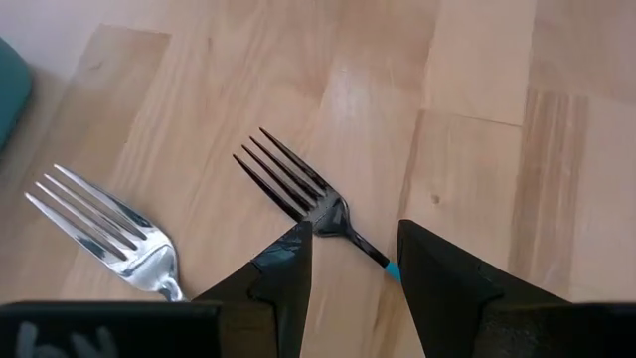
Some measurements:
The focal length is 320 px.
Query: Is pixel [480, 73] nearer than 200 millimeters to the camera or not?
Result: Yes.
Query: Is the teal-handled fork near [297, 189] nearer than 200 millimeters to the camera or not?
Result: Yes.
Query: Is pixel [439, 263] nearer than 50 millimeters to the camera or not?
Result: No.
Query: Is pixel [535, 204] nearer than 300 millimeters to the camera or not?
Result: Yes.
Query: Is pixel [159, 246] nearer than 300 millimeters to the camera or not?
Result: Yes.
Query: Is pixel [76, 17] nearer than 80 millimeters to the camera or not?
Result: No.
